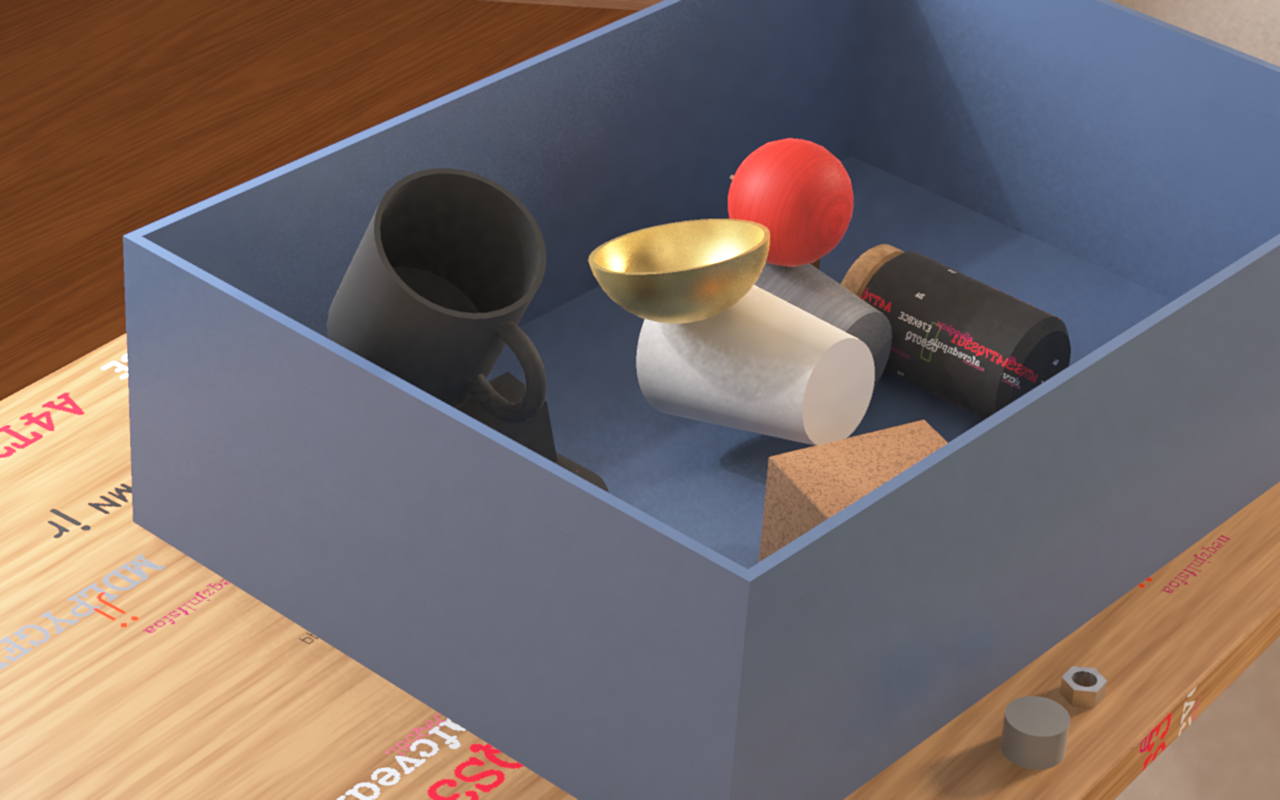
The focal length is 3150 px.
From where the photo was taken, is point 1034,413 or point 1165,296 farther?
point 1165,296

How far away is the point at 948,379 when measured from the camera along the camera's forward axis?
1.733 metres

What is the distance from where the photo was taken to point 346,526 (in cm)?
150.5

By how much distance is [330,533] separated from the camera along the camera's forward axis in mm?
1516

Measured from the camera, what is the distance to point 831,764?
1.450m

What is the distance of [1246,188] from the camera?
1.815 meters

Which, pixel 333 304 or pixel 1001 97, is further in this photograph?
pixel 1001 97

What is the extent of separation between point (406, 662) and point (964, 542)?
10.80 inches

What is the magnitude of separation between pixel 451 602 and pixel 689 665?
149 millimetres

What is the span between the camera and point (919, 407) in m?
1.763

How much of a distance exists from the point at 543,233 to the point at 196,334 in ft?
1.034

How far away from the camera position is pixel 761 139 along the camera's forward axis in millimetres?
1926

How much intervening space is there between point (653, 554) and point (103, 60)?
9.579 ft

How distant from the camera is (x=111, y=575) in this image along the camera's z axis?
5.216 feet

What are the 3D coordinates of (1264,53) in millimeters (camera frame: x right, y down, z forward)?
(427, -237, 2151)

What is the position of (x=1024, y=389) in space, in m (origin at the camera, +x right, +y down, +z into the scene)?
(0.210, -0.006, 1.723)

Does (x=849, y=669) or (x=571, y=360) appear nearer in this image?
(x=849, y=669)
